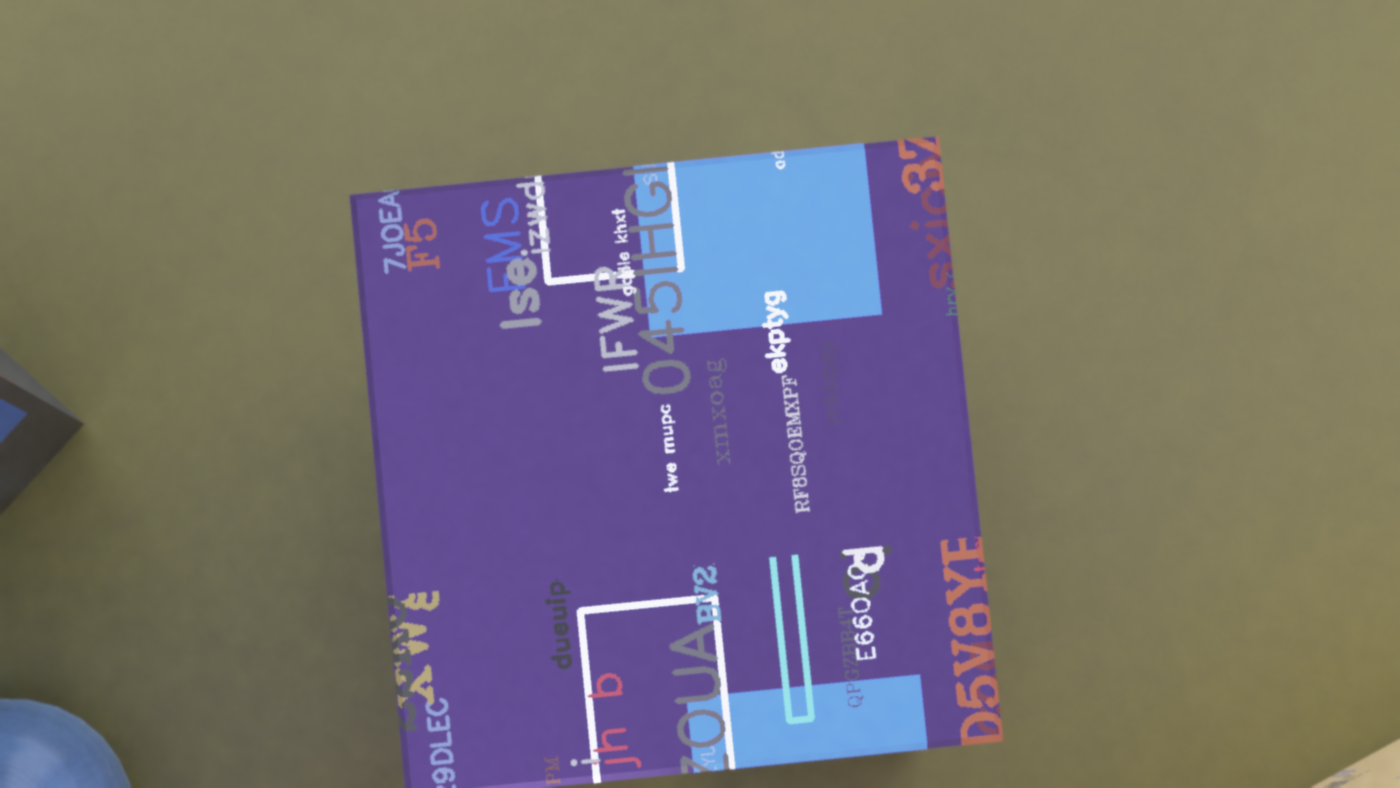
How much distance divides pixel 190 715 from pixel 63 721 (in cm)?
3.1

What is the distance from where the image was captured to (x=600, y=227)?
0.481 m

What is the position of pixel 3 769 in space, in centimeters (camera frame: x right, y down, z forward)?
(-10.5, 5.6, 61.9)

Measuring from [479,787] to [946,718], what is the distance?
5.4 cm

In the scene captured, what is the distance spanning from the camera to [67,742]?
0.626 m

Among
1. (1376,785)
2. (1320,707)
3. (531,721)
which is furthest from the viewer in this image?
(1320,707)

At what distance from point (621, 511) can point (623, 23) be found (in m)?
0.203

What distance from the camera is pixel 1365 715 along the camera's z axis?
25.85 inches

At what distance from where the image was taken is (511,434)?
0.478m

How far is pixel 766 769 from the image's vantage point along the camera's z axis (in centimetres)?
65.6

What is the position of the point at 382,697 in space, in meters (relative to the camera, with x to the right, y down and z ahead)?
(-0.051, 0.048, 0.656)

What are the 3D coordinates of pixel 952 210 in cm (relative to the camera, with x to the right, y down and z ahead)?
(4.1, -3.0, 66.4)

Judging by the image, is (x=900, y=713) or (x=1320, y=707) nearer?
(x=900, y=713)

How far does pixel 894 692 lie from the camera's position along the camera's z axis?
0.476 metres

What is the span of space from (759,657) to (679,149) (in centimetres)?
20.1

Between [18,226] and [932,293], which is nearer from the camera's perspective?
[932,293]

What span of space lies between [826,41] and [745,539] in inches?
8.01

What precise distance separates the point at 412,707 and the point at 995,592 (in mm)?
200

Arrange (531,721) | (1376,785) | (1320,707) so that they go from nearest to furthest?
(531,721) < (1376,785) < (1320,707)

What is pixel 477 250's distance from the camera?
48.0cm

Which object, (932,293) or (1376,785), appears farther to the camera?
(1376,785)

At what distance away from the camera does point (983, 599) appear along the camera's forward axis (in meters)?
0.477

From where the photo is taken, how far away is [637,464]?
18.82 inches
